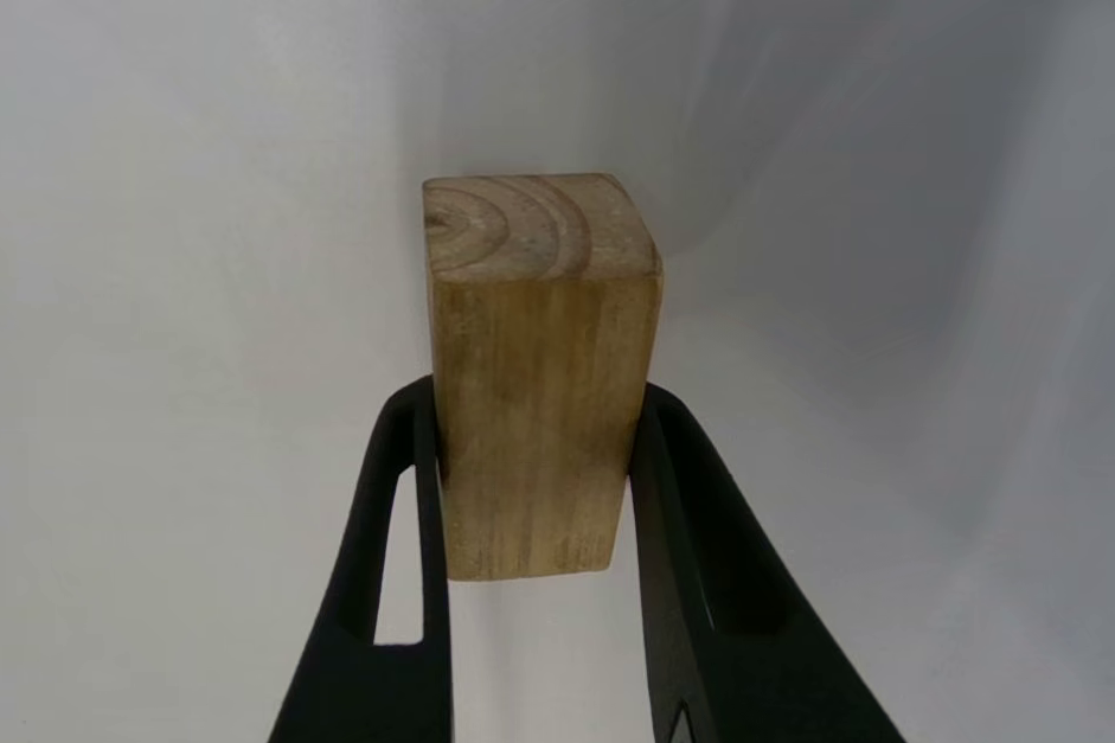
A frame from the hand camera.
(1) how big is the light wooden block seen at (538,357) lengthwise
Report lengths in millimetres. Answer in a sentence.
Solution: My estimate is 63 millimetres.
(2) I'm wondering whether the light wooden block seen at (538,357) is less wide than 51 millimetres.
Solution: Yes.
